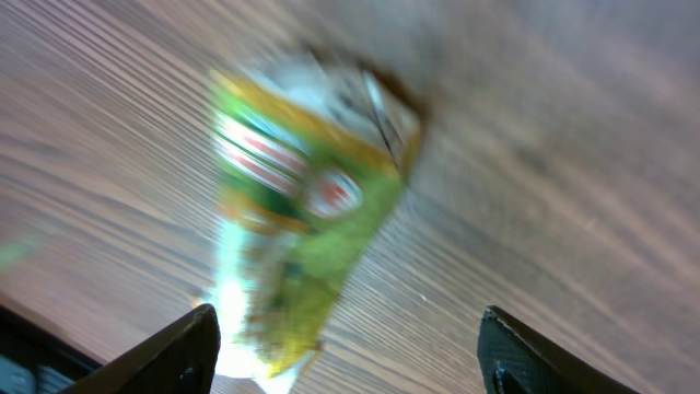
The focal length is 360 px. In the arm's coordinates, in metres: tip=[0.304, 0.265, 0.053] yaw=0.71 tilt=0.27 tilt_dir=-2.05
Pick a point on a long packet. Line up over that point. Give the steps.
Long packet: pixel (317, 132)
Going straight down, the gripper lands at: (375, 233)
Gap right in the image ≈ -0.017 m
Gap up in the image ≈ 0.041 m
Image right, in the arm's axes = (cos(yaw), sin(yaw)) = (cos(0.71), sin(0.71)) = (0.758, 0.652)
Image up, in the arm's axes = (-sin(yaw), cos(yaw)) = (-0.652, 0.758)
Move = gap right × image right + gap up × image up = -0.017 × (0.758, 0.652) + 0.041 × (-0.652, 0.758) = (-0.040, 0.020) m
Goal = tip + move = (0.304, 0.265) + (-0.040, 0.020) = (0.264, 0.285) m
Length of the move = √((-0.040)² + 0.020²) = 0.045 m
Lined up before moving (within 0.02 m)? 0.045 ≥ 0.02, so no
